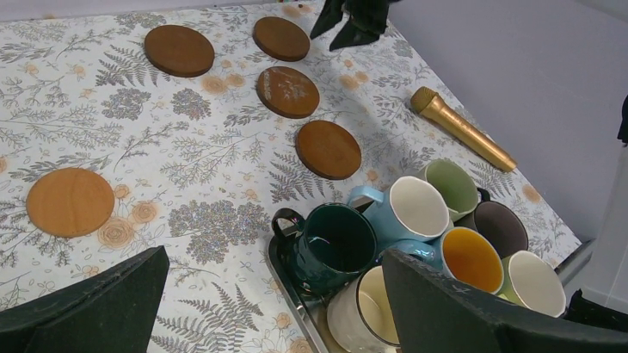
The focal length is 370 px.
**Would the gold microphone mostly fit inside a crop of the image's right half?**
yes

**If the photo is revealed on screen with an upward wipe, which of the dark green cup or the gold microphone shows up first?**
the dark green cup

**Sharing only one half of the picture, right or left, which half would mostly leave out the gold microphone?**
left

